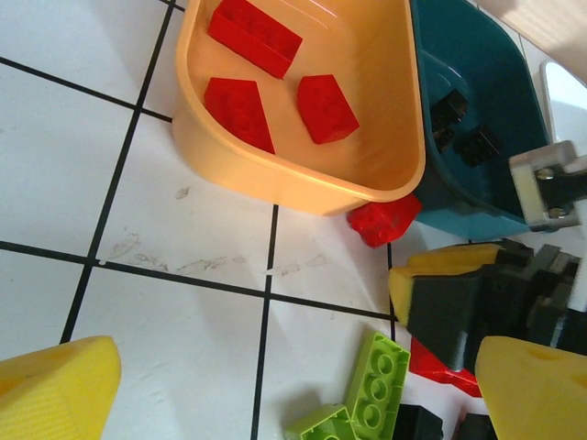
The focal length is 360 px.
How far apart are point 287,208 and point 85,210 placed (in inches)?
4.84

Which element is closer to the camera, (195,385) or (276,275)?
(195,385)

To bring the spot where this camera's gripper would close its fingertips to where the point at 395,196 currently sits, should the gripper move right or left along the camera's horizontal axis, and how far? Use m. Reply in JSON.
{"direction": "right", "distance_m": 0.059}

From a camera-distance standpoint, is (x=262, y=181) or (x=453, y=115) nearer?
(x=262, y=181)

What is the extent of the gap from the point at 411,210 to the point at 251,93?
0.139 metres

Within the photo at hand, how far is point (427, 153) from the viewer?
0.249 metres

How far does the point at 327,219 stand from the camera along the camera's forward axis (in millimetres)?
266

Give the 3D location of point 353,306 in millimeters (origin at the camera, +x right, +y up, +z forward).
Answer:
(43, -58, 251)

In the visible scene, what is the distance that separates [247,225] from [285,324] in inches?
2.64

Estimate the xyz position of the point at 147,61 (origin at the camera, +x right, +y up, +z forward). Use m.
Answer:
(-0.096, 0.107, 0.240)

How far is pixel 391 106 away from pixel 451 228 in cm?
11.4

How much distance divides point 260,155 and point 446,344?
0.147m

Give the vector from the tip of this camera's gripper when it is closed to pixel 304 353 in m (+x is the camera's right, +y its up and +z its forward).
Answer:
(0.007, -0.046, 0.128)

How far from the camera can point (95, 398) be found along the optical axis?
8.4 cm

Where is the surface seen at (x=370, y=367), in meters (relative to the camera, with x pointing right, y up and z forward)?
(0.050, -0.093, 0.231)

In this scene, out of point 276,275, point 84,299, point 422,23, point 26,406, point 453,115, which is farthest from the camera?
point 422,23

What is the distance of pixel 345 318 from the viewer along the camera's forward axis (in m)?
0.244

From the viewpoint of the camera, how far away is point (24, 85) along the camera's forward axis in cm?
19.7

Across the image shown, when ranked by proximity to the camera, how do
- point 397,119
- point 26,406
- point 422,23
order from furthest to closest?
point 422,23, point 397,119, point 26,406

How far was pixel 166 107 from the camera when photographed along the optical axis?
0.235 meters

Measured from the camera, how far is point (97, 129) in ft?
0.684

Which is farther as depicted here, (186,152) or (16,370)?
(186,152)

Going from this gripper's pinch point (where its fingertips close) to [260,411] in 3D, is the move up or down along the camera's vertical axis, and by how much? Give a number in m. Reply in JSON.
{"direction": "down", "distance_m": 0.070}

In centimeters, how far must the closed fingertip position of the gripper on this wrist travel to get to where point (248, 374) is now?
12.2

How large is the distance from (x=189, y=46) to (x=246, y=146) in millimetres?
61

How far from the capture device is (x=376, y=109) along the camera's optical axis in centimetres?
29.1

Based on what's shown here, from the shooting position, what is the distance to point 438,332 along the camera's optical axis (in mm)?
206
